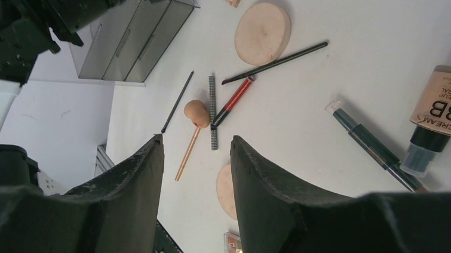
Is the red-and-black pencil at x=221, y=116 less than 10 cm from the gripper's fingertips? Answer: no
